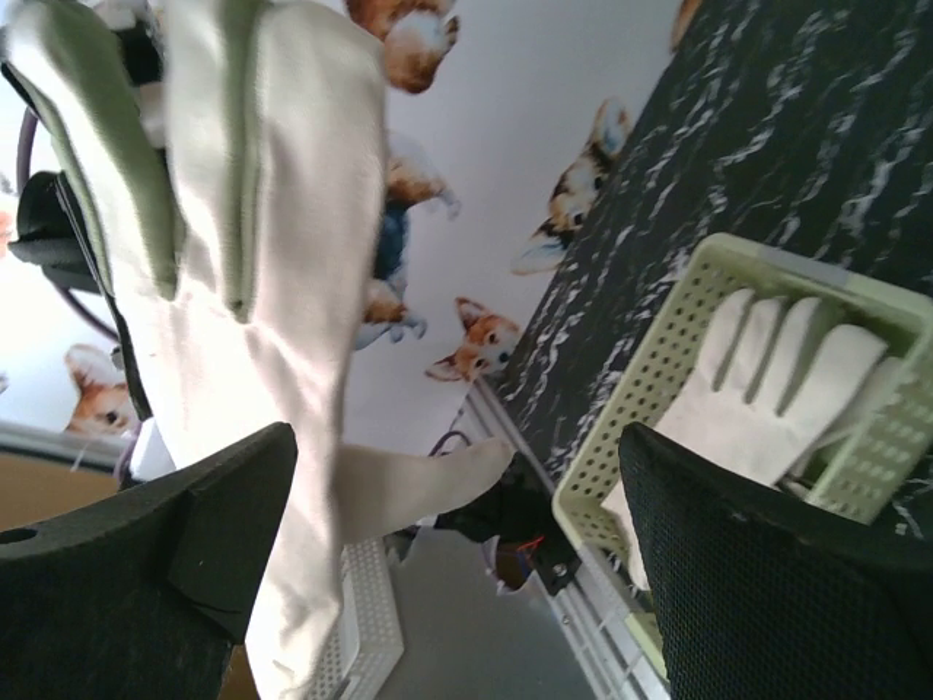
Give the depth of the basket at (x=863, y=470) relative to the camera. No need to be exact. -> Approximately 35 centimetres
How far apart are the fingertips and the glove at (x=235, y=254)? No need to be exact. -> Approximately 8 centimetres
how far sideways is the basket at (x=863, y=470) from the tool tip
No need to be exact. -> 25 centimetres right
